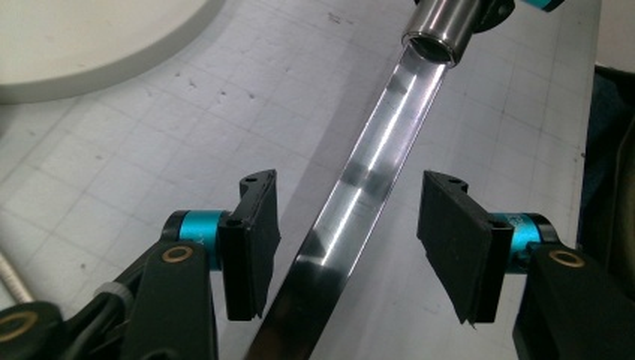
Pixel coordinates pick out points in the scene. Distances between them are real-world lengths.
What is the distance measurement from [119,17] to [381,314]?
18.7cm

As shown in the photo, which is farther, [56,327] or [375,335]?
[375,335]

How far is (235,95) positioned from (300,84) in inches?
1.34

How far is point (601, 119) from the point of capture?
26.8 centimetres

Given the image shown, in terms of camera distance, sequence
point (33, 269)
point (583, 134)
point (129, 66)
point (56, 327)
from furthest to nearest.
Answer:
point (583, 134) → point (129, 66) → point (33, 269) → point (56, 327)

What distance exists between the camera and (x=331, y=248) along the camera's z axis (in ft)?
0.32

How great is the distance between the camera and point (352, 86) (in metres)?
0.18

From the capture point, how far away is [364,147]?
0.10 meters

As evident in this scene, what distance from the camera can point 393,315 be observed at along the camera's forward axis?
137mm

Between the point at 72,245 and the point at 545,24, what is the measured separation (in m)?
0.30

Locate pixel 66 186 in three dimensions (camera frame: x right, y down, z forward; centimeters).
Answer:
(-10.7, 0.3, 13.8)

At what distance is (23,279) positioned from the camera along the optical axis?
0.12 meters

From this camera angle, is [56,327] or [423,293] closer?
[56,327]

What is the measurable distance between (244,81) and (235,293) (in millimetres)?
123

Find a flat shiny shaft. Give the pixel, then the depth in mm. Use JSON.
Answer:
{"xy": [375, 141], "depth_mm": 99}

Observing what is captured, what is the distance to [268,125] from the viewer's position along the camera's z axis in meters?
0.16

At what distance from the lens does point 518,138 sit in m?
0.18

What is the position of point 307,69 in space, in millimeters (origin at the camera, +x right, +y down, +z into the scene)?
(-5, -60, 177)
